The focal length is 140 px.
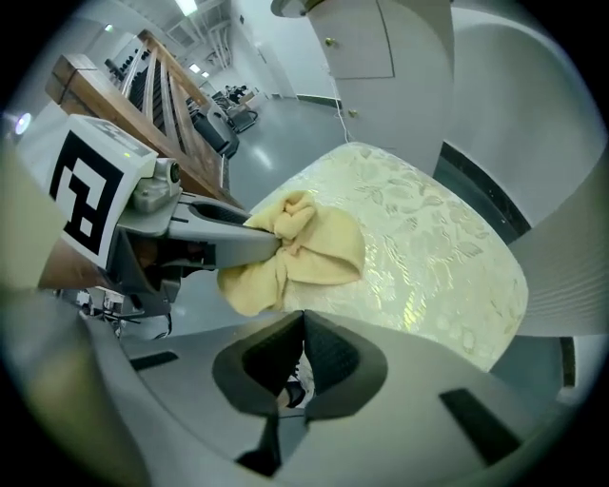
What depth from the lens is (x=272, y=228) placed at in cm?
13.8

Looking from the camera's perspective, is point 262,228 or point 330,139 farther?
point 330,139

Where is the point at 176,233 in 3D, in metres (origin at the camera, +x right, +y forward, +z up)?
(-0.079, 0.071, 0.005)

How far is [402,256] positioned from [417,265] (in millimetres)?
16

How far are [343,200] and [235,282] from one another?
15.2cm

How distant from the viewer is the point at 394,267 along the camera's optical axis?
11.4 cm

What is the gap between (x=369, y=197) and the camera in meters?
0.150

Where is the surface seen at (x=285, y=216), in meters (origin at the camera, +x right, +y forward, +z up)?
(-0.018, 0.134, 0.024)

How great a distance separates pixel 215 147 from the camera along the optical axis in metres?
1.341

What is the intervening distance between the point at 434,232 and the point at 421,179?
7.3 centimetres

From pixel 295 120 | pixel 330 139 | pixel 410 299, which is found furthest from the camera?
pixel 295 120

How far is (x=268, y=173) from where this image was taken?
3.483 feet

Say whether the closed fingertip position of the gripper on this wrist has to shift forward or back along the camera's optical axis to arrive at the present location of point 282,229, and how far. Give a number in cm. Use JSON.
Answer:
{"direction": "forward", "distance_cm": 2.5}

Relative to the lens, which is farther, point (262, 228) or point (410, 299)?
point (262, 228)

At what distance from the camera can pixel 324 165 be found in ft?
0.651

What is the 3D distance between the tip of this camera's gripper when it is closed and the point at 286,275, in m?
0.040

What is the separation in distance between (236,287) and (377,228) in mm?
158

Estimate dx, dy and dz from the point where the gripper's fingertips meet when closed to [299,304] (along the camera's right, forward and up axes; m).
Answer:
(0.001, 0.026, -0.008)

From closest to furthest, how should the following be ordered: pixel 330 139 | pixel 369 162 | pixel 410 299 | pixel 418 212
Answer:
pixel 410 299
pixel 418 212
pixel 369 162
pixel 330 139

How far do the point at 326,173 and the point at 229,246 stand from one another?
159 millimetres

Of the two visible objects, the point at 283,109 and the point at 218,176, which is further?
the point at 283,109

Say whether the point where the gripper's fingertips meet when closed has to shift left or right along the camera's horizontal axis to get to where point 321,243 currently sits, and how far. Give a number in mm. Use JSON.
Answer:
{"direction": "right", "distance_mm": 21}

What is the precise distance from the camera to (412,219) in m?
0.122

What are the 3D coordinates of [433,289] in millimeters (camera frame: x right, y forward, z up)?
(107, 93, -40)

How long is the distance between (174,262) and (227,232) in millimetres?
48

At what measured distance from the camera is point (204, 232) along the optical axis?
0.083 metres

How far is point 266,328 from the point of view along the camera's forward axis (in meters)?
0.076
